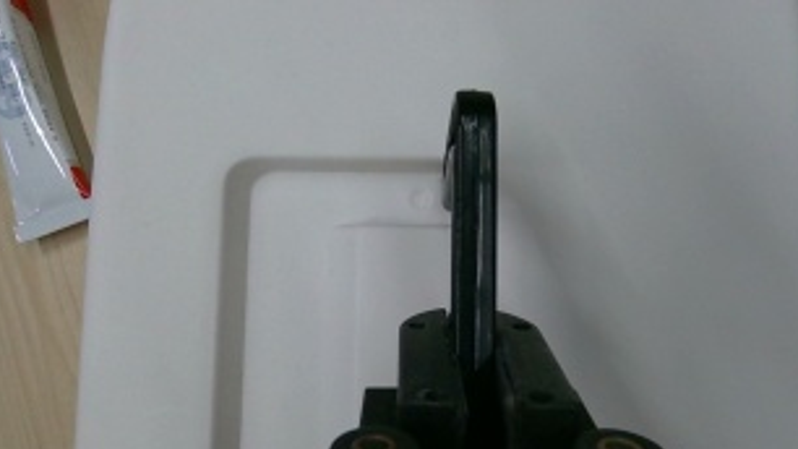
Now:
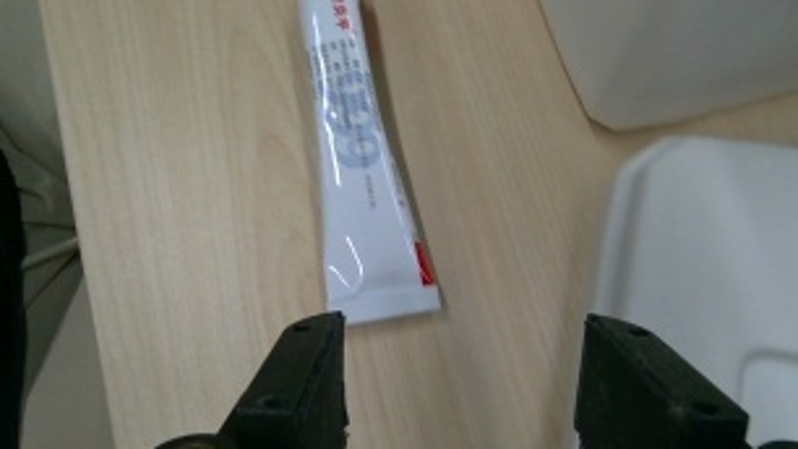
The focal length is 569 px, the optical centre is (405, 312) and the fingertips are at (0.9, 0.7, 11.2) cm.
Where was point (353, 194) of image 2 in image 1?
[16, 138]
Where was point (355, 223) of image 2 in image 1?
[23, 160]
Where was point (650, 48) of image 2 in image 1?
out of view
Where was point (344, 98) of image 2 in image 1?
out of view
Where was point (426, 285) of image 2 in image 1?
[85, 199]
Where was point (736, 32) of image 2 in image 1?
out of view
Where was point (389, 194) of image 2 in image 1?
[39, 134]
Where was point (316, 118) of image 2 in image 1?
out of view
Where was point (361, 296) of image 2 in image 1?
[39, 217]
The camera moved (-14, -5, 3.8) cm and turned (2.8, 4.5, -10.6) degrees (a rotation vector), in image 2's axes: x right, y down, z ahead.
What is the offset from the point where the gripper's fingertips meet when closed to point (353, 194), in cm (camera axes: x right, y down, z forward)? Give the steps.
In image 1: (16, 138)
Lens distortion: small
Without the rotation = (16, 138) rotated by (-2.8, -4.5, 10.6) degrees = (-7, 84)
Parallax in x = -7 − 353 = -360 px
Pixels from centre = -7 − 405 = -412 px
Depth = (focal length × move right − pixels from centre × move ahead) / parallax = (569 × (-14) − (-412) × 3.8) / (-360) = (-7966 − (-1565.6)) / (-360) = -6400.4 / (-360) = 17.8 cm
Right of the camera = (x − centre x) × depth / focal length = (353 − 405) × 17.8 / 569 = -1.6 cm
Down from the camera = (y − centre y) × depth / focal length = (194 − 312) × 17.8 / 569 = -3.7 cm
From the fingertips = (right, down, depth) − fingertips = (-1.6, -3.7, 17.8) − (0.9, 0.7, 11.2) = (-2.5, -4.4, 6.6) cm
Is that point where the fingertips would close? no
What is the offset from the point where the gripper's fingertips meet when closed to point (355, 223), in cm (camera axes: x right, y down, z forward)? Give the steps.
In image 1: (23, 160)
Lens distortion: small
Without the rotation = (23, 160) rotated by (-2.8, -4.5, 10.6) degrees = (-4, 107)
Parallax in x = -4 − 355 = -359 px
Pixels from centre = -4 − 405 = -409 px
Depth = (focal length × move right − pixels from centre × move ahead) / parallax = (569 × (-14) − (-409) × 3.8) / (-359) = (-7966 − (-1554.2)) / (-359) = -6411.8 / (-359) = 17.9 cm
Right of the camera = (x − centre x) × depth / focal length = (355 − 405) × 17.9 / 569 = -1.6 cm
Down from the camera = (y − centre y) × depth / focal length = (223 − 312) × 17.9 / 569 = -2.8 cm
From the fingertips = (right, down, depth) − fingertips = (-1.6, -2.8, 17.9) − (0.9, 0.7, 11.2) = (-2.5, -3.5, 6.7) cm
Is that point where the fingertips would close? no
